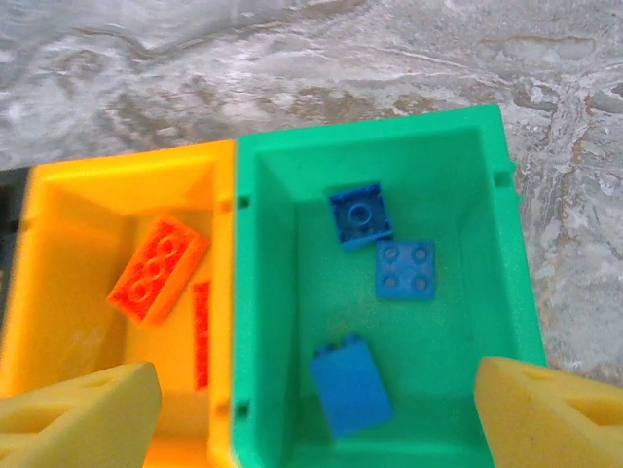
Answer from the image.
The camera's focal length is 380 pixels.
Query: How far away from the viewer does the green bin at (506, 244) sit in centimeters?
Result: approx. 14.8cm
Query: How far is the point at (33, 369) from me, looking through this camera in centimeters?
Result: approx. 18.9cm
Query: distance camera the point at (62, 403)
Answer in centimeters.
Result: approx. 7.0cm
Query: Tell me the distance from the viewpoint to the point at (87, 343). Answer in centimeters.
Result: approx. 22.2cm
